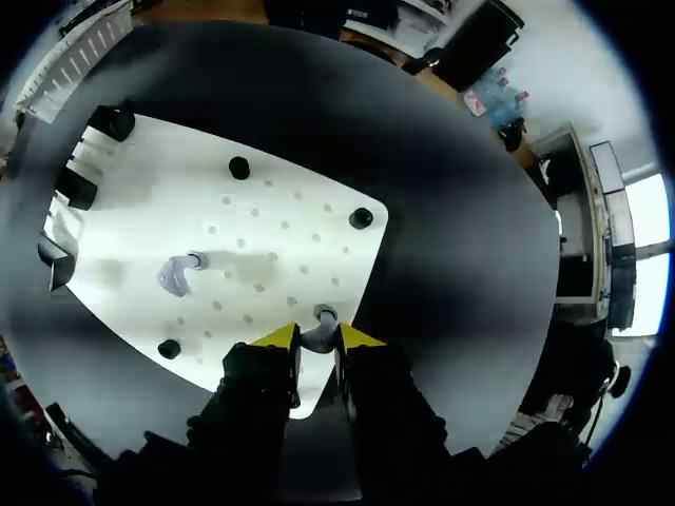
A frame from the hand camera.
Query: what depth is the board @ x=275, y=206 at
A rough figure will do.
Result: 13 cm.
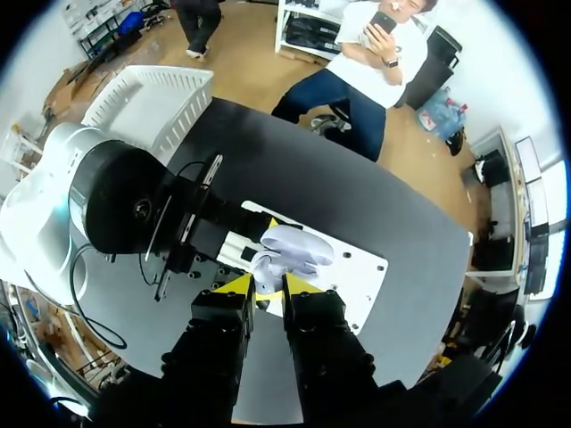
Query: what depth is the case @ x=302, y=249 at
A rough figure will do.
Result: 12 cm.
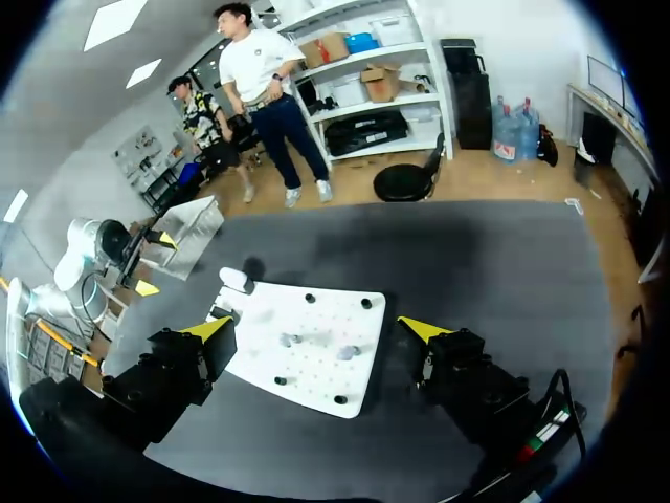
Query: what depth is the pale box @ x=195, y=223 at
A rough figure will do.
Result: 50 cm.
